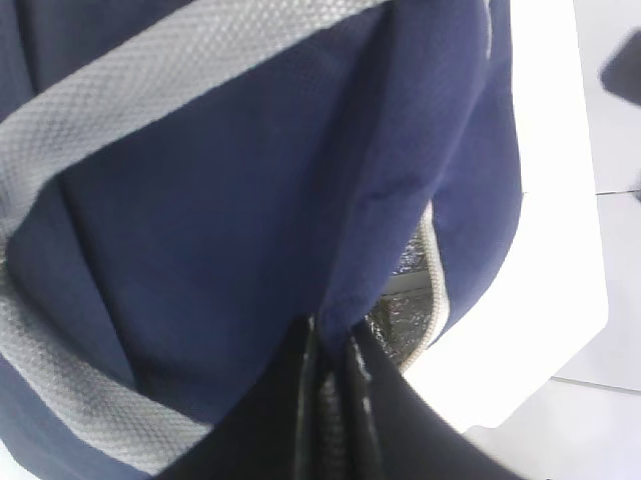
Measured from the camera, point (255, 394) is 3.3 inches away.
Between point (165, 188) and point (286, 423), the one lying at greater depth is point (165, 188).
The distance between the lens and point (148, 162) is 5.2 inches.
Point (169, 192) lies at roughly 5.3 inches from the camera.
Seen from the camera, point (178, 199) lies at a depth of 5.3 inches.
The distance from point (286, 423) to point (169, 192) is 3.1 inches.
